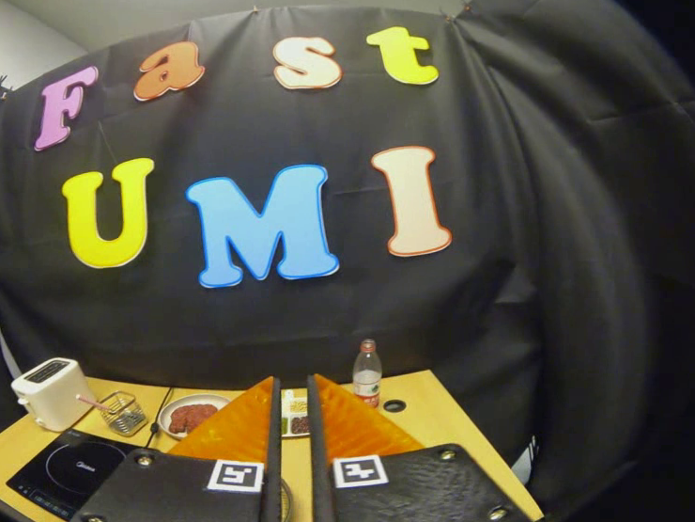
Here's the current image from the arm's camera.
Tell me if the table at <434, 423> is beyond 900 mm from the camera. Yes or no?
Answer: No.
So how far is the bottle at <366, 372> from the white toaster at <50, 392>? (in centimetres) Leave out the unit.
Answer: 72.5
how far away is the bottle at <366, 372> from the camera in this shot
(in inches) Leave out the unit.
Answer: 23.0
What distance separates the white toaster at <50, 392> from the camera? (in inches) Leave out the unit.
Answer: 13.9
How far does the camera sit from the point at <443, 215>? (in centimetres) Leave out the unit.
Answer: 74.0
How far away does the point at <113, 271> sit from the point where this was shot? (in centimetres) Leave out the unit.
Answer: 60.0
